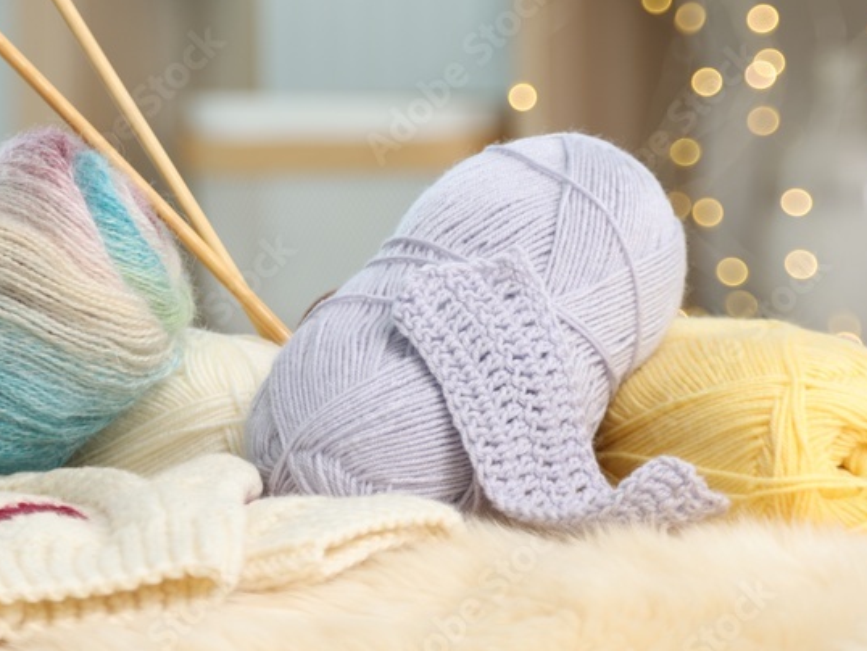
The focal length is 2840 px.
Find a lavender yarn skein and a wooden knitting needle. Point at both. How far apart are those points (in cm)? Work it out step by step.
Lavender yarn skein: pixel (489, 344), depth ≈ 78.8 cm
Wooden knitting needle: pixel (68, 12), depth ≈ 86.0 cm
Gap in the image plane ≈ 15.4 cm
Depth gap = 86.0 − 78.8 = 7.2 cm
Straight-line distance = √(gap in the image plane² + depth gap²) = √(15.4² + 7.2²) = 17.0 cm
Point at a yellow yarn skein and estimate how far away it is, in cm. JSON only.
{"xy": [779, 421], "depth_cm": 79.9}
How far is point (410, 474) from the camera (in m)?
0.789
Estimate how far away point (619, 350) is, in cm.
80.6
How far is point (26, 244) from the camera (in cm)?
78.5
